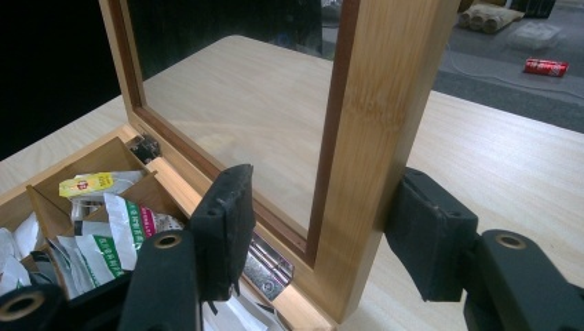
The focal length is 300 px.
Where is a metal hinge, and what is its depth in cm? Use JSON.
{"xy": [269, 271], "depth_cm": 14.2}
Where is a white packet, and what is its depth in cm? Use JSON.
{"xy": [15, 273], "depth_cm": 16.1}
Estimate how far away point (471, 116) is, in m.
0.29
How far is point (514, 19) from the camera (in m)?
1.59
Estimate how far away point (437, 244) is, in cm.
7.0
